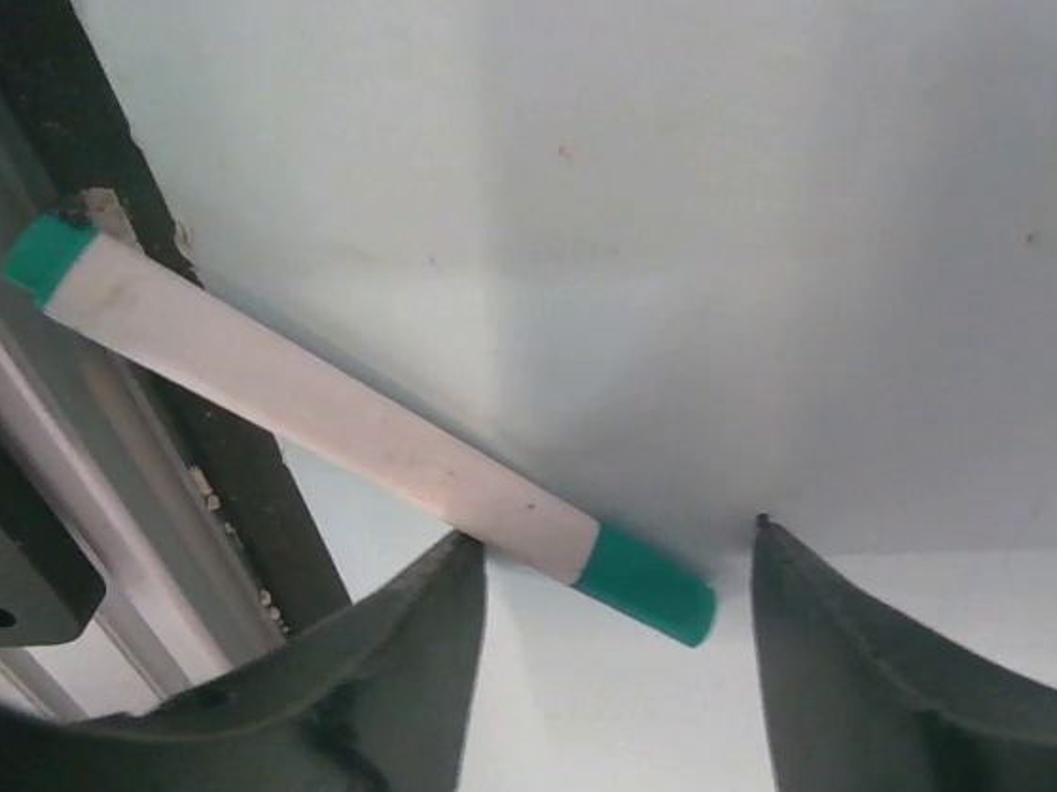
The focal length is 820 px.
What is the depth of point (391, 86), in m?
0.10
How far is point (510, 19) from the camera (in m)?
0.09
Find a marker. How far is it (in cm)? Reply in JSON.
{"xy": [86, 277], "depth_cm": 11.2}
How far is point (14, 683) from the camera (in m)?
0.18
